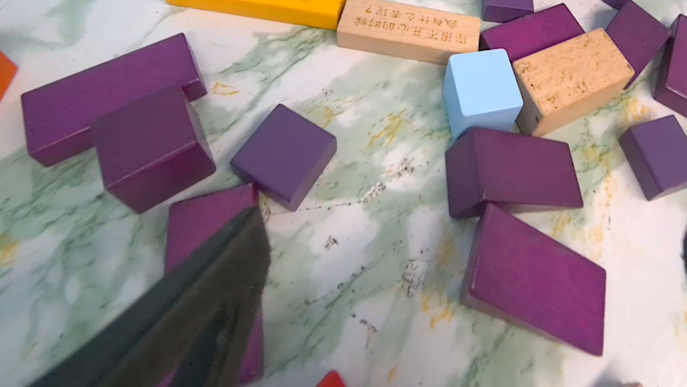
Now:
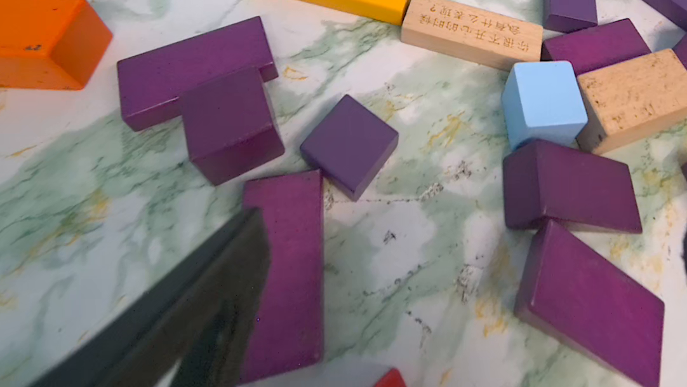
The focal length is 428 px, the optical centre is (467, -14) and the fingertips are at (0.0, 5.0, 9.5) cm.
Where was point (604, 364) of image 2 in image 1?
[549, 336]
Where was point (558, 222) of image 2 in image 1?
[498, 205]
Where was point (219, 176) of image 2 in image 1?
[142, 203]
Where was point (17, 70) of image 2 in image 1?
out of view
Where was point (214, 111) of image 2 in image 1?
[133, 135]
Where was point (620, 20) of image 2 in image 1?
[556, 6]
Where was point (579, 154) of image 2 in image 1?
[520, 137]
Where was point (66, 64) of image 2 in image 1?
out of view
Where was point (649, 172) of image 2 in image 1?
[589, 148]
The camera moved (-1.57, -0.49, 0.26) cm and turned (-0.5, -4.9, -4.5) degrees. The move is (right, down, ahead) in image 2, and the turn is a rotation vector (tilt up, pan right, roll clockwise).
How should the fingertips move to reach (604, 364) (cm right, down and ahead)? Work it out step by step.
Match in image 1: (549, 336)
Lens distortion: small
With the camera's turn undone = (549, 336) rotated by (0.5, 4.9, 4.5) degrees = (559, 343)
Parallax in x = 559 - 604 = -45 px
Pixels from centre = 559 - 467 = 92 px
Depth = (focal length × move right - pixels from centre × move ahead) / parallax = (428 × (-1.57) - 92 × 0.26) / (-45) = (-671.96 - 23.92) / (-45) = -695.88 / (-45) = 15.5 cm
Right of the camera ≈ 5.0 cm
Down from the camera ≈ 12.9 cm
From the fingertips = (right, down, depth) - fingertips = (5.0, 12.9, 15.5) - (0.0, 5.0, 9.5) = (5.0, 7.9, 6.0) cm
Is that point where the fingertips would close? no
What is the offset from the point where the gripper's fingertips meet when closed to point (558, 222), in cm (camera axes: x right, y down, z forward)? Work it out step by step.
Match in image 1: (498, 205)
Lens distortion: small
With the camera's turn undone = (498, 205) rotated by (0.5, 4.9, 4.5) degrees = (518, 205)
Parallax in x = 518 - 558 = -40 px
Pixels from centre = 518 - 467 = 51 px
Depth = (focal length × move right - pixels from centre × move ahead) / parallax = (428 × (-1.57) - 51 × 0.26) / (-40) = (-671.96 - 13.26) / (-40) = -685.22 / (-40) = 17.1 cm
Right of the camera ≈ 3.6 cm
Down from the camera ≈ 8.9 cm
From the fingertips = (right, down, depth) - fingertips = (3.6, 8.9, 17.1) - (0.0, 5.0, 9.5) = (3.6, 3.9, 7.6) cm
Is that point where the fingertips would close? no
